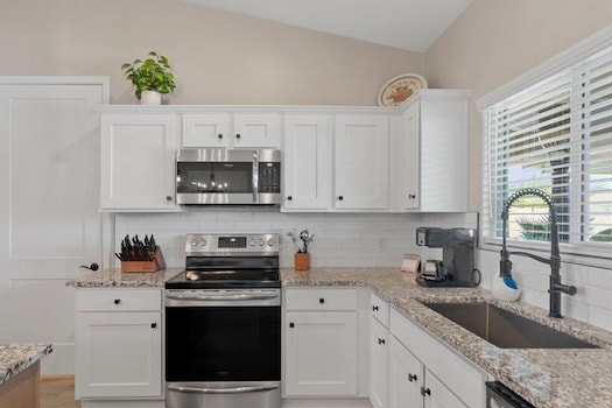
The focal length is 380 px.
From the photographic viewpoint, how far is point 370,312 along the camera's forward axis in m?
2.58

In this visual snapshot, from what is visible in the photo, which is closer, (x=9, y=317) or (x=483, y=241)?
(x=483, y=241)

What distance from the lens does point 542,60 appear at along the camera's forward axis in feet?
6.30

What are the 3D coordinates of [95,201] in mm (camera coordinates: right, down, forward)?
(-1750, -24, 3072)

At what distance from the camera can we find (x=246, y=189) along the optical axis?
280 centimetres

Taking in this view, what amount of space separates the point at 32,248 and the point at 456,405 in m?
3.24

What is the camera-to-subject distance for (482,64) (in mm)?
2452

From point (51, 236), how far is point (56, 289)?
0.44 meters

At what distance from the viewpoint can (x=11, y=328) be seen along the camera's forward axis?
117 inches

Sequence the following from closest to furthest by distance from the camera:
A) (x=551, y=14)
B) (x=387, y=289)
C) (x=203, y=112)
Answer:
(x=551, y=14), (x=387, y=289), (x=203, y=112)

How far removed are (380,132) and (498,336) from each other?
1622mm

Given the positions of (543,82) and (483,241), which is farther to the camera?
(483,241)

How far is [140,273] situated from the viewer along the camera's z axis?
9.04ft

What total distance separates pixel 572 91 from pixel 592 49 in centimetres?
20

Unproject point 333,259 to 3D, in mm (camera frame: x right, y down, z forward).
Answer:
(227, 465, 3236)

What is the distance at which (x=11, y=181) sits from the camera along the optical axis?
118 inches

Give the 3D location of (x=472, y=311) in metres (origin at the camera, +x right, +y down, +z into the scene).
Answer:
(0.84, 0.55, 2.02)

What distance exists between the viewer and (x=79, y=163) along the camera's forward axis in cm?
307

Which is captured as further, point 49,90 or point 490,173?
point 49,90

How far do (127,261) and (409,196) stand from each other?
2116mm

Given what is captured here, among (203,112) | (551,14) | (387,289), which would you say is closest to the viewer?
(551,14)

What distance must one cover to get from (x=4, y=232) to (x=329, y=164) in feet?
8.86

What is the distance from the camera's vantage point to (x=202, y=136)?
9.35 feet
